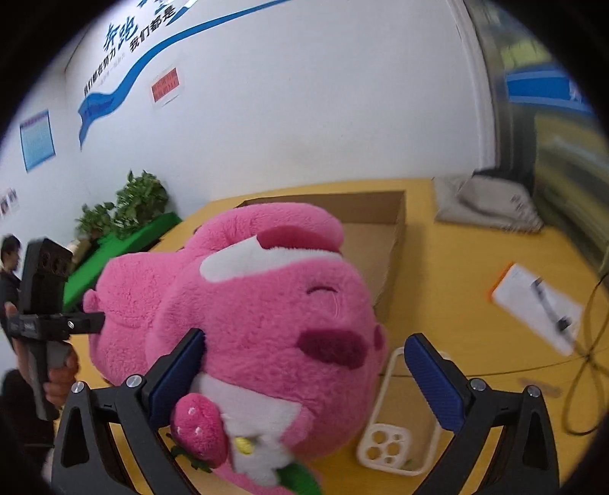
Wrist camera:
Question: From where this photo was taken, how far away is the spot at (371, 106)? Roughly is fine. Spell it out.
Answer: Seven hundred twelve millimetres.

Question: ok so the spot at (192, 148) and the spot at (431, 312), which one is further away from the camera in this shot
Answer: The spot at (192, 148).

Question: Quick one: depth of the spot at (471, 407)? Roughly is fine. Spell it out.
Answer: Fifty-two millimetres.

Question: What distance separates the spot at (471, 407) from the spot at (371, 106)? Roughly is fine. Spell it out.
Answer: Nine hundred thirty-two millimetres.

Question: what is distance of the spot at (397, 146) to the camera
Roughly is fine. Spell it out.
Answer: Seven hundred seventy-four millimetres.

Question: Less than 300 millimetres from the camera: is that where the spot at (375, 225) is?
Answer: Nope.

